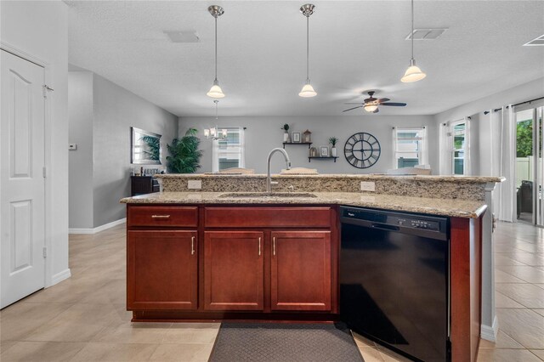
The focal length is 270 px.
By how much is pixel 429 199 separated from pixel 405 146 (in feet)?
23.9

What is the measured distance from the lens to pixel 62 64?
9.00ft

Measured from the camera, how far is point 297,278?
1.84m

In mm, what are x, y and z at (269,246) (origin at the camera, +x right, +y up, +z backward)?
(-20, -446, -1849)

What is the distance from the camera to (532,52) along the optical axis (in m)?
3.88

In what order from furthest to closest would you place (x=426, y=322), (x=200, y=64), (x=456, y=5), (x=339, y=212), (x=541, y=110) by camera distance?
(x=541, y=110), (x=200, y=64), (x=456, y=5), (x=339, y=212), (x=426, y=322)

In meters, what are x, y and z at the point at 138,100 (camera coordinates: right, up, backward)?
(-2.94, 1.77, -6.01)

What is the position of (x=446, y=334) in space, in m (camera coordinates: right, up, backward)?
(0.87, -0.77, -1.36)

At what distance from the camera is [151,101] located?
651 centimetres

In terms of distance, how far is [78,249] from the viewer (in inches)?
149

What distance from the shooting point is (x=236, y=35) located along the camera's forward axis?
3.35 metres

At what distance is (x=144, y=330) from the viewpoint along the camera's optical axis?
6.13 ft

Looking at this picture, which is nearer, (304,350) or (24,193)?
(304,350)

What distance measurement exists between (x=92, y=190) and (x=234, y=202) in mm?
4002

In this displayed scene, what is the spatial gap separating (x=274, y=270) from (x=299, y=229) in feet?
1.06

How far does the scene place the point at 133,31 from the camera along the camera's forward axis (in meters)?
3.26

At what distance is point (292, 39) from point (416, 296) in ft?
10.4

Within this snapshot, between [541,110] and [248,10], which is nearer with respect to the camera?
[248,10]

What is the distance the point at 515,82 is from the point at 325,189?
5.37 m

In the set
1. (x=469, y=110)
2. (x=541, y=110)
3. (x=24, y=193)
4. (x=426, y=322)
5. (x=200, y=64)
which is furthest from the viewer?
(x=469, y=110)

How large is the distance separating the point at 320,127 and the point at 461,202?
6833 mm

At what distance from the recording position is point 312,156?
8.16 metres

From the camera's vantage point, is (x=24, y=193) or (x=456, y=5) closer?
(x=24, y=193)
